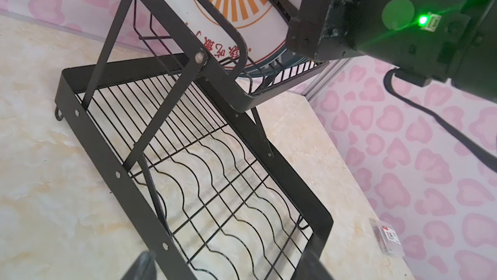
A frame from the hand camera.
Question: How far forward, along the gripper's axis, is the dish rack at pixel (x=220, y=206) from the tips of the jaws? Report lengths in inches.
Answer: 10.3 in

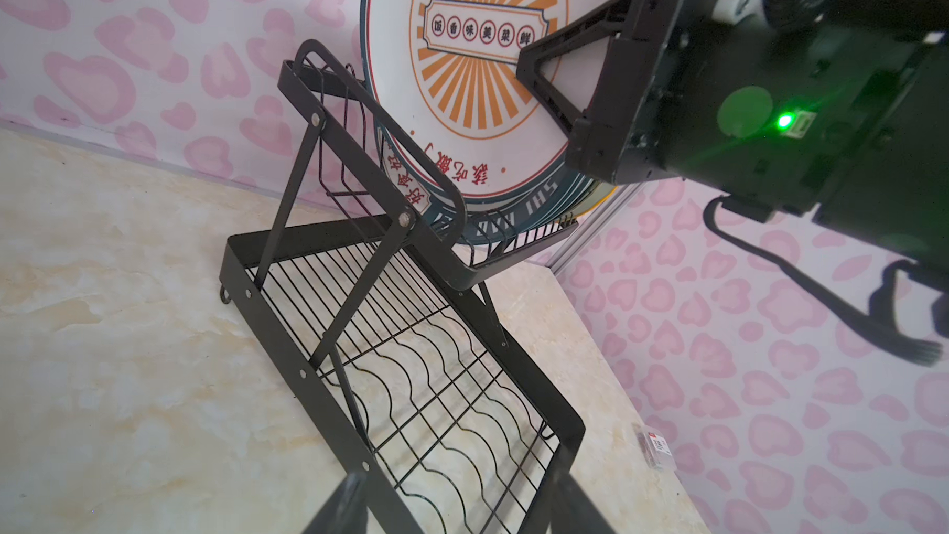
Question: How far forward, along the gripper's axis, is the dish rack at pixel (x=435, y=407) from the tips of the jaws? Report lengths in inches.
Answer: 10.3 in

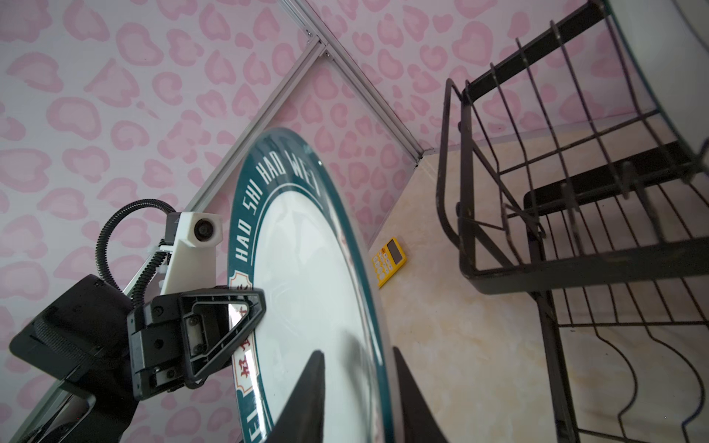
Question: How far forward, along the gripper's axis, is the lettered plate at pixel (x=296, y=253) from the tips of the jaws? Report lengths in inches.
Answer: 2.2 in

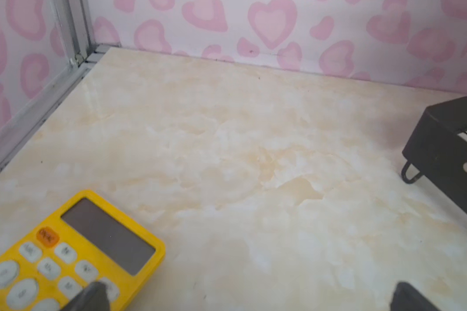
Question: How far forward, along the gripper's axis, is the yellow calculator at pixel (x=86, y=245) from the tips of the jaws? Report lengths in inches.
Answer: 3.3 in

